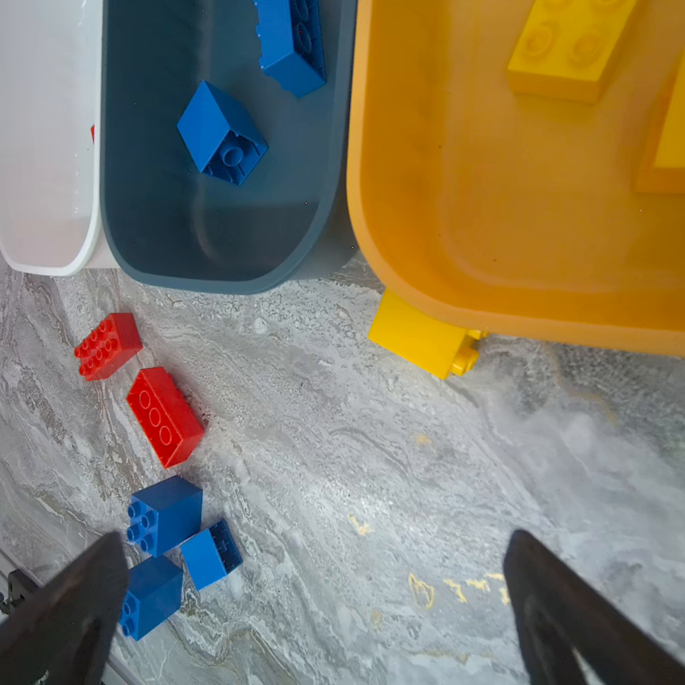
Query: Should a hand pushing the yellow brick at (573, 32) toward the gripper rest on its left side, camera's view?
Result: no
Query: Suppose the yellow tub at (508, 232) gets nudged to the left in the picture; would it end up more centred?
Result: yes
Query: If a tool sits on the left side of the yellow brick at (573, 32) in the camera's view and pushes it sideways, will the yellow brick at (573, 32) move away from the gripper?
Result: yes
